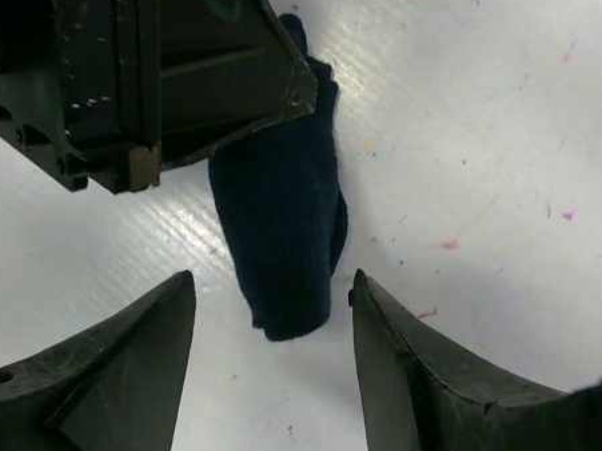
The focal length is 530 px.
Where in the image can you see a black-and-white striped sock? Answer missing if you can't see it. missing
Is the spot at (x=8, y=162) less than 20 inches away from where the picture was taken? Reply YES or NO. YES
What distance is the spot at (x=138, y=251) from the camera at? The spot at (x=138, y=251) sits about 8.2 inches away.
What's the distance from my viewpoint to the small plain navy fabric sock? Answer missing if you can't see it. The depth is 6.9 inches.
